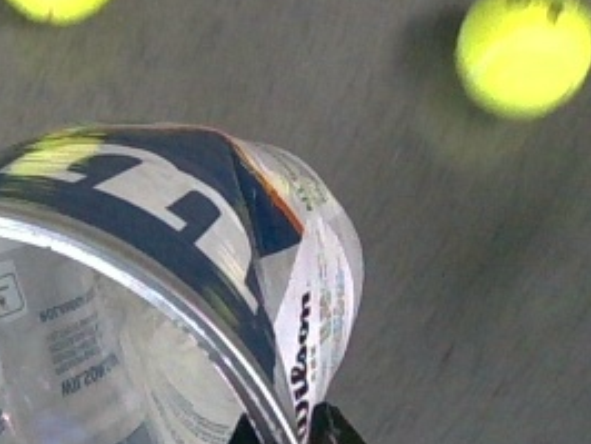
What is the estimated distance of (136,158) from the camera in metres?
0.12

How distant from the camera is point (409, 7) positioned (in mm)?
527

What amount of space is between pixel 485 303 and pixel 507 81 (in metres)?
0.12

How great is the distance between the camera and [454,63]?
0.52 meters

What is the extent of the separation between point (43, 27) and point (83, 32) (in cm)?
2.2

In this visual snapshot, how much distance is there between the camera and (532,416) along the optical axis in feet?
1.43

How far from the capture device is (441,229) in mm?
468

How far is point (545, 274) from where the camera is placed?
47.0 cm

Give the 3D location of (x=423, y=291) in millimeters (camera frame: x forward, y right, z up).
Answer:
(451, 63, -35)

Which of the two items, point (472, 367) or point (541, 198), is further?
point (541, 198)

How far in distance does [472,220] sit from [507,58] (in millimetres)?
84

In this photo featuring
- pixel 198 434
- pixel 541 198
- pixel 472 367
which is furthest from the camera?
pixel 541 198

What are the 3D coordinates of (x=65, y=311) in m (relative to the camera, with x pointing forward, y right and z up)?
(0.153, -0.041, -0.016)

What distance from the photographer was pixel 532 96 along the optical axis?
478mm

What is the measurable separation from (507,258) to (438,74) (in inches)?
4.46

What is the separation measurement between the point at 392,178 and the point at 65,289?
33.5 centimetres

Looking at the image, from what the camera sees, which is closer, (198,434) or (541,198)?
(198,434)

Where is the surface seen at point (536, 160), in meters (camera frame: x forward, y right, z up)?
(0.498, 0.129, 0.033)

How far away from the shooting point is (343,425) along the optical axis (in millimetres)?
93

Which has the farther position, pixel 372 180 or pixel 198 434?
pixel 372 180

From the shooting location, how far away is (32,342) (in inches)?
5.79

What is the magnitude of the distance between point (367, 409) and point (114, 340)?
27.4 centimetres

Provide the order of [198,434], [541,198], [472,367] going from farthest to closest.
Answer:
[541,198]
[472,367]
[198,434]
